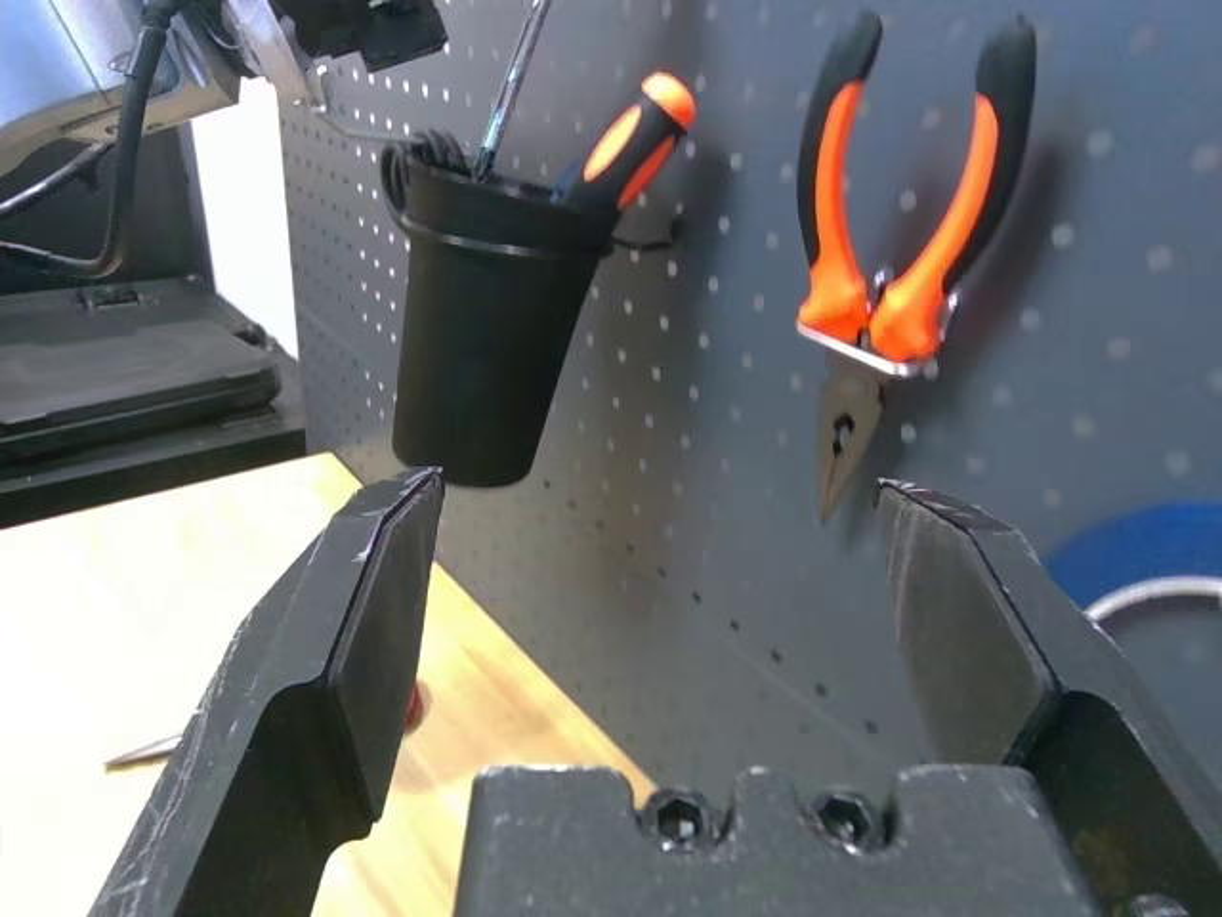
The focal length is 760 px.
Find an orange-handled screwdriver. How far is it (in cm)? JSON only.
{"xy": [631, 153], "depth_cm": 27.6}
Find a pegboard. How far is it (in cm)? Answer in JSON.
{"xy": [659, 564], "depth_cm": 37.9}
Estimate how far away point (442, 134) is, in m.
0.399
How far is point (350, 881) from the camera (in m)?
0.355
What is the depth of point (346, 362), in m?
0.627
